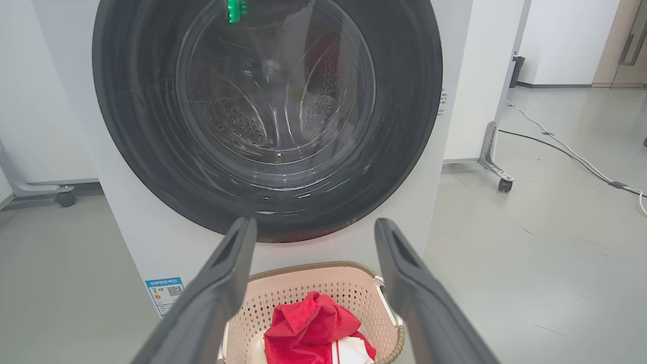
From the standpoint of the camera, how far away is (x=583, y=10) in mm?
2478

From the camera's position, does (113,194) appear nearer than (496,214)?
Yes

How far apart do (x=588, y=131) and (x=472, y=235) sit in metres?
1.47

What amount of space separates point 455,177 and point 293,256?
34.12 inches

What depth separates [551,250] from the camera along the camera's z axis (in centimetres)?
80.0

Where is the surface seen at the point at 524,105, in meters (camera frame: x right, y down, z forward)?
(1.505, -0.572, 2.212)

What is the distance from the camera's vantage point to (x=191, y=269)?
52.6 centimetres

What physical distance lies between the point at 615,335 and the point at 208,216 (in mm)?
792

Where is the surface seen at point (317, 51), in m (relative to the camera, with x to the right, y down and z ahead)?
(-0.008, -0.189, 0.429)

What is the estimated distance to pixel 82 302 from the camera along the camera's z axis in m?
0.64

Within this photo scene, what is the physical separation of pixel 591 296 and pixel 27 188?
67.31 inches

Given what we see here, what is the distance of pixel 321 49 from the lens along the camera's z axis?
42.8cm

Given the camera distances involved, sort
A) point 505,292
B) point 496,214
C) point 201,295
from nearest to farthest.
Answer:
point 201,295 < point 505,292 < point 496,214

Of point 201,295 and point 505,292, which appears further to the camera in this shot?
point 505,292

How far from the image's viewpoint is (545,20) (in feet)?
8.28

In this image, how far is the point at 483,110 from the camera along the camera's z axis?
1.09 metres

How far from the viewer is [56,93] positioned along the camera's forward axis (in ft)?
2.91
